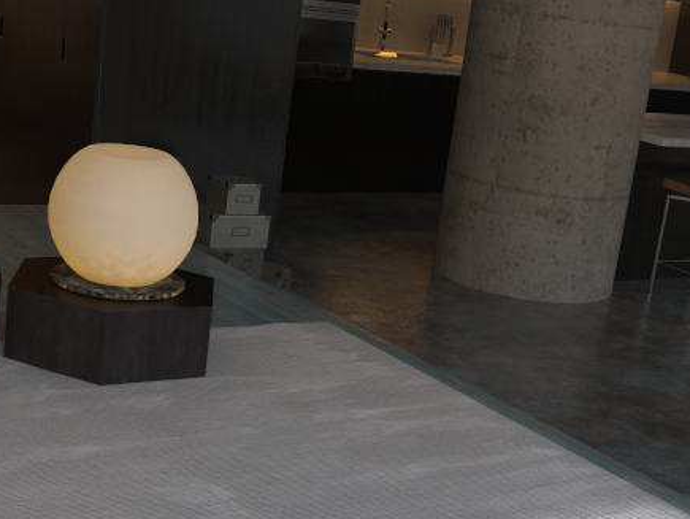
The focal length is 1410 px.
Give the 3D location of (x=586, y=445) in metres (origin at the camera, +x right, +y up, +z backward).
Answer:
(0.89, -0.69, -5.16)

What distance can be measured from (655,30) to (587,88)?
22.1 inches

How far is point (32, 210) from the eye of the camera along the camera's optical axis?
21.0 feet

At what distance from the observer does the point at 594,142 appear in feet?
25.3

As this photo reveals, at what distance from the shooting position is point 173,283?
4498mm

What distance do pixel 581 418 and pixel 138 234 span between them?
8.13 feet

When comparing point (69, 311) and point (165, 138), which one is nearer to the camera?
point (69, 311)

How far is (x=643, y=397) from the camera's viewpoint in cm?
636

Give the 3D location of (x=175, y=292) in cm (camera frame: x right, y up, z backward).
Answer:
(-53, -11, -441)

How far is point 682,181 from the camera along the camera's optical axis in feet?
27.1

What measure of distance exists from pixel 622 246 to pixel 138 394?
504 centimetres

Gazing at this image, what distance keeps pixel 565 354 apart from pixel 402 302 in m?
1.01

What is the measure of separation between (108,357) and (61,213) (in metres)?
0.47

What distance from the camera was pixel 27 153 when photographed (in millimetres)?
6789

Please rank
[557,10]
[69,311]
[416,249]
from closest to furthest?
[69,311]
[557,10]
[416,249]

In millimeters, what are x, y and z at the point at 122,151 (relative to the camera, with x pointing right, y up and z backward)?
(-683, 330, -4384)

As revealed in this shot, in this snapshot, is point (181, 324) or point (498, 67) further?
point (498, 67)

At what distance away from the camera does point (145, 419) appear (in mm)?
3955

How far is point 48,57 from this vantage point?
21.5ft

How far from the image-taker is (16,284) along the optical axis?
4300mm

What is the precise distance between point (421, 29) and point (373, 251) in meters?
3.58

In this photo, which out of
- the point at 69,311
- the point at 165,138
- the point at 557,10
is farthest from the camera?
the point at 557,10

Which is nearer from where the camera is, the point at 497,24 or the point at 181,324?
the point at 181,324
